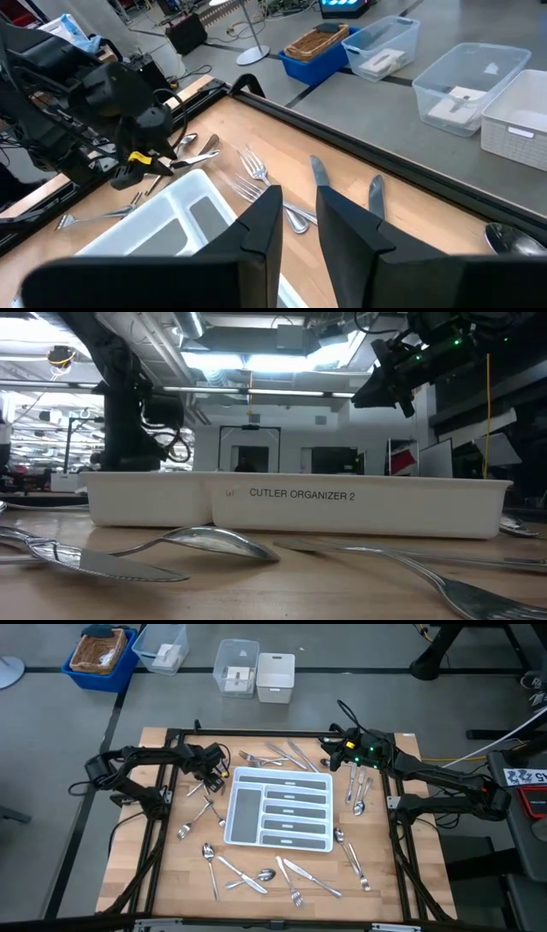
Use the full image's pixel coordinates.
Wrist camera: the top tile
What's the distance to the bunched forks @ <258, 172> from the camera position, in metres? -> Maybe 0.461 metres.
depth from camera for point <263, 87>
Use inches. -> Its depth is about 100.5 inches.
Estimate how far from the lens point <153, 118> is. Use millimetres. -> That's 439 millimetres.
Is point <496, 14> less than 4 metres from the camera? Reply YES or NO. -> YES
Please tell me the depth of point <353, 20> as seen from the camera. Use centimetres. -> Estimated at 294.0 centimetres.
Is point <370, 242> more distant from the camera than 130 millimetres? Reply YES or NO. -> NO
